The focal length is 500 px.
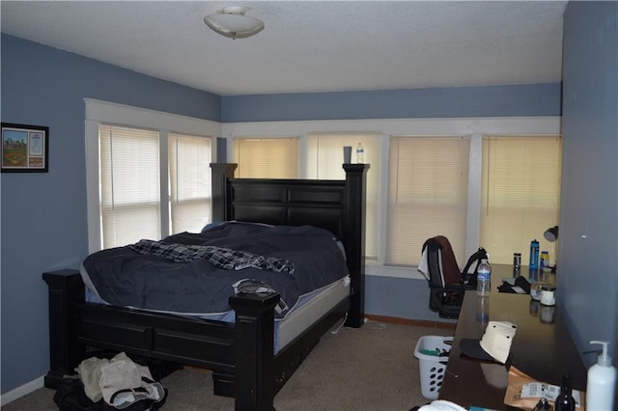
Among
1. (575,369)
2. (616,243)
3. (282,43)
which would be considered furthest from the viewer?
(282,43)

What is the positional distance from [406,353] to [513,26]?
266cm

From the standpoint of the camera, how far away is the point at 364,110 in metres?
5.09

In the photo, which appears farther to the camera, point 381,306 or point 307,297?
point 381,306

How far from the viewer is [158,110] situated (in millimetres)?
4539

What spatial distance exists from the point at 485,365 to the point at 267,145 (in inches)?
158

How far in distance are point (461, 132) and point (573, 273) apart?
9.06ft

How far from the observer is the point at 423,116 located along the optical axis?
16.1 ft

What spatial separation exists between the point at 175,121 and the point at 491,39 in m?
2.90

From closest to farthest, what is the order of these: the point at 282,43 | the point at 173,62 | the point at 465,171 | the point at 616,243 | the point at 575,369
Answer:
the point at 616,243 < the point at 575,369 < the point at 282,43 < the point at 173,62 < the point at 465,171

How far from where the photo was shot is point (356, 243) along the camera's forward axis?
4.75 m

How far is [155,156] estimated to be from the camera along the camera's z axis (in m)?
4.52

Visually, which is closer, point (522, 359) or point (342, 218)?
point (522, 359)

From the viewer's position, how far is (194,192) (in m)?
5.17

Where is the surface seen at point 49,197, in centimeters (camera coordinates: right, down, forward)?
(-178, -6, 344)

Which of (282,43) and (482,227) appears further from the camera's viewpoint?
(482,227)

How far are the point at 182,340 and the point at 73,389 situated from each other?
0.71m

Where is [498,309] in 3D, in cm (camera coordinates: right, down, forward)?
(99, 54, 263)

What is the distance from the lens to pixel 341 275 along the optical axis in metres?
4.44

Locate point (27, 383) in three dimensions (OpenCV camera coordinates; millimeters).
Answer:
(-1882, 1191, 3354)

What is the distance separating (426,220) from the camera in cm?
499

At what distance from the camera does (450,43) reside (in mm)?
3232

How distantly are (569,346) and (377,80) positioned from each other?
3.04 metres
